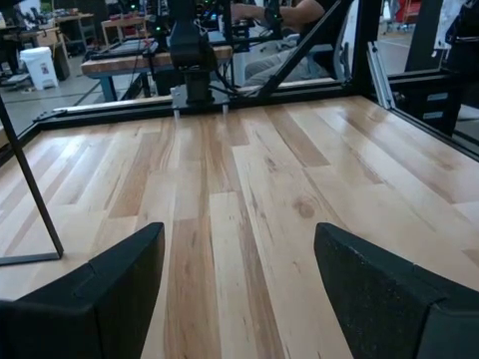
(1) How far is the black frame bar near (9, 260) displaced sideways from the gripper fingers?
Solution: 9.1 inches to the left
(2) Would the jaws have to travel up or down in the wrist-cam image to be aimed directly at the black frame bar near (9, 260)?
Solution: Down
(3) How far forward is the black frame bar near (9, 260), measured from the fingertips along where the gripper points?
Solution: Approx. 7.8 inches
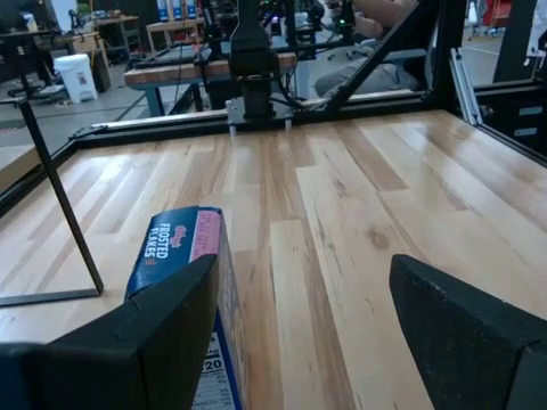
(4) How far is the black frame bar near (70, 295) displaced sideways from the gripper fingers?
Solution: 8.0 inches to the left
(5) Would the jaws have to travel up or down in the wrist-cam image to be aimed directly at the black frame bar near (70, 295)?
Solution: Down
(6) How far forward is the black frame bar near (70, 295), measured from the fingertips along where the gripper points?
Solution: Approx. 7.7 inches
